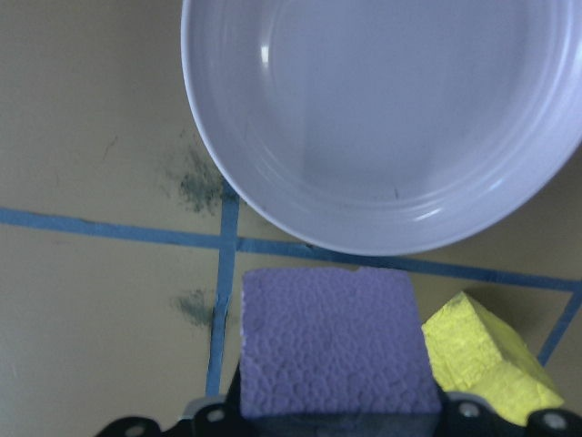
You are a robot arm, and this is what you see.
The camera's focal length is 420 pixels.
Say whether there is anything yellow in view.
Yes, there is.

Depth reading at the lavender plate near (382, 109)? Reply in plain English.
I'd estimate 226 mm.

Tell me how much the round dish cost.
I can't tell what the dish cost from a photo.

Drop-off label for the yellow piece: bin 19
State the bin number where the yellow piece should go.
Bin 19

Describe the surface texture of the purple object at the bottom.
It has a bumpy, pebbled surface.

